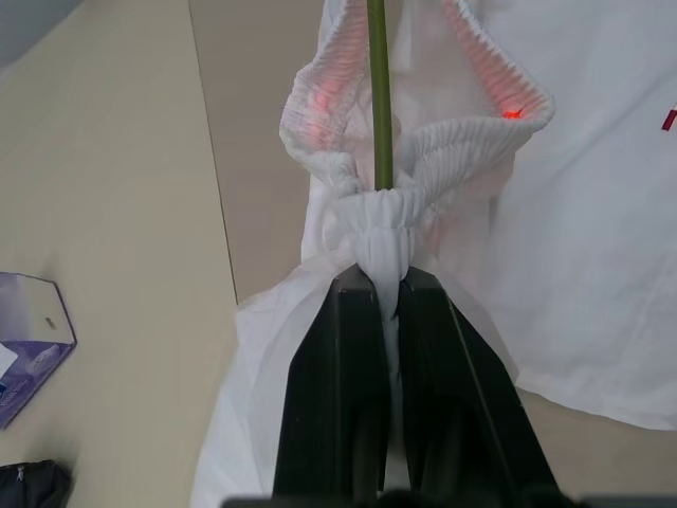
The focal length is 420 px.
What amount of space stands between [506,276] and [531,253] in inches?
0.69

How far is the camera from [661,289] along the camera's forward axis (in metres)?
0.19

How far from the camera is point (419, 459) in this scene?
66 millimetres

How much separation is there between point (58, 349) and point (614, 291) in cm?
44.5

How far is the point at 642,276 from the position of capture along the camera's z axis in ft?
0.64

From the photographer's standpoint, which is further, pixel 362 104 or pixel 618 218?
pixel 618 218

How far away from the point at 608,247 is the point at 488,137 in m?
0.14

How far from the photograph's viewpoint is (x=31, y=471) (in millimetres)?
324

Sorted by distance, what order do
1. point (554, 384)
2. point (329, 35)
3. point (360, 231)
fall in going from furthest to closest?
1. point (554, 384)
2. point (329, 35)
3. point (360, 231)

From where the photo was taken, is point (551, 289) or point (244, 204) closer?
point (551, 289)

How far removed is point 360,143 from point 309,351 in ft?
0.24

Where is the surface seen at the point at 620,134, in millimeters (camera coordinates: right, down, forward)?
(147, -63, 218)

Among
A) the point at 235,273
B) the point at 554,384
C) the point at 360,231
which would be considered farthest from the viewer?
the point at 235,273

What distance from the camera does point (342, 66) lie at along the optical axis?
12.5 cm

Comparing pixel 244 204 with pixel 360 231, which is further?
pixel 244 204

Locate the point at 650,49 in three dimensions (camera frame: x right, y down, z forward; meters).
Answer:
(0.166, -0.110, 0.222)

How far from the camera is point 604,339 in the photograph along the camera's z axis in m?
0.19

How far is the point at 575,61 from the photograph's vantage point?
240 mm

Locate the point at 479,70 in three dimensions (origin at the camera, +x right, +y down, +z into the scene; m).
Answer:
(0.039, -0.052, 0.117)

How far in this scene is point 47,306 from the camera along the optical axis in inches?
16.04

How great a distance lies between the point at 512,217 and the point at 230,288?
20.3 cm

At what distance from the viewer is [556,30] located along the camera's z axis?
25.3 centimetres

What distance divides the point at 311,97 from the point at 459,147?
0.164 ft
